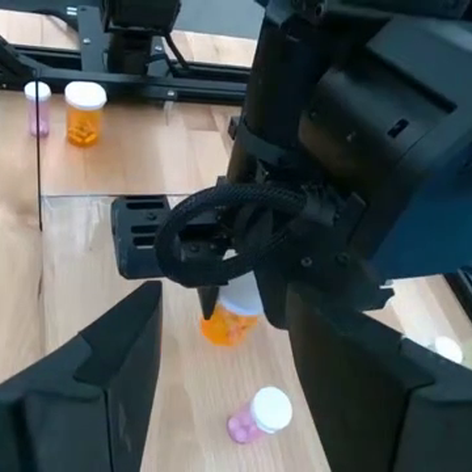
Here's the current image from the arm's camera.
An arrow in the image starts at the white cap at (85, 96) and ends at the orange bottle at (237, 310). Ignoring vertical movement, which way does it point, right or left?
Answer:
Right.
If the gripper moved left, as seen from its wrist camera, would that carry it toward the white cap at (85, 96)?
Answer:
Yes.
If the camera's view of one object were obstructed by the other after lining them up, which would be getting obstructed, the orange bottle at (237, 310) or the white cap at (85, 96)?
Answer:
The white cap.
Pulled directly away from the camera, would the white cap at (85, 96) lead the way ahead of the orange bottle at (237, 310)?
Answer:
Yes.
